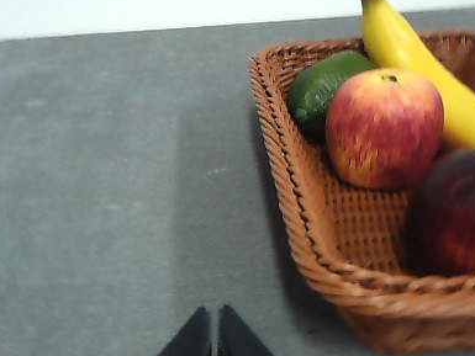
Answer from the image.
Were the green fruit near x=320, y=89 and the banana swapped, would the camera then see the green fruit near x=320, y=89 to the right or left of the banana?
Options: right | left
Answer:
right
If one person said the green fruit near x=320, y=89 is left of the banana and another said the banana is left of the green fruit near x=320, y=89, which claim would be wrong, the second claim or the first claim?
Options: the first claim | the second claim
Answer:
the second claim
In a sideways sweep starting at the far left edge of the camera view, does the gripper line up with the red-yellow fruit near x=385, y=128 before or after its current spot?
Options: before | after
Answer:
after
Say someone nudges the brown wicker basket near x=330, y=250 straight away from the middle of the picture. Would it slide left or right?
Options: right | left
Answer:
right
